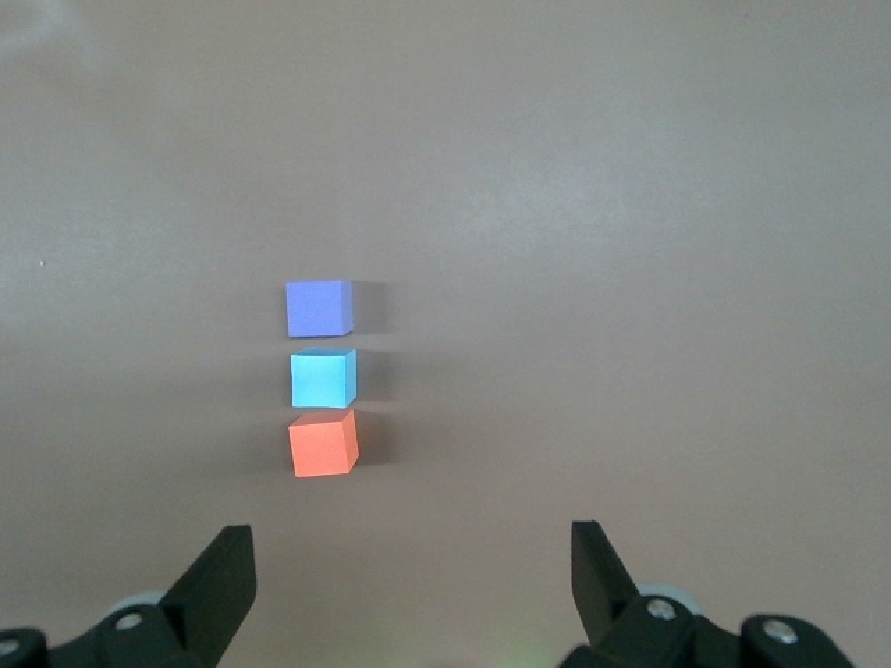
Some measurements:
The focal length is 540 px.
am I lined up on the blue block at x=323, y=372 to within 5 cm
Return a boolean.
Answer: false
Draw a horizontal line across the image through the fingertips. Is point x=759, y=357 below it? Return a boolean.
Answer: false
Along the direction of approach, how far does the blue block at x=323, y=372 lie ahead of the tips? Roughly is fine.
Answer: ~43 cm
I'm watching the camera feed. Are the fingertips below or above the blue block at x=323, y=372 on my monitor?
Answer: below
